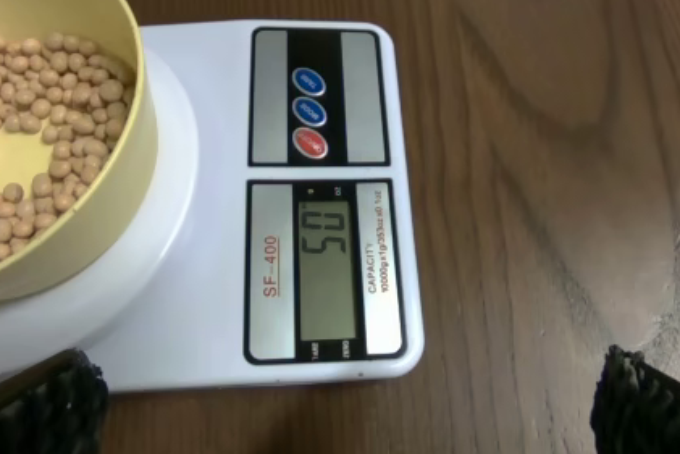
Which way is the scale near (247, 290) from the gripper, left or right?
Left

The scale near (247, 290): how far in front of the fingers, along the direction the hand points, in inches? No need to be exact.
~3 in

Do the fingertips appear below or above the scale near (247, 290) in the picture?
Below

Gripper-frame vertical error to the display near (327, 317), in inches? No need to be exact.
Down: 2 in

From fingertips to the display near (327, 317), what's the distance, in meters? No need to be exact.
~0.09 m

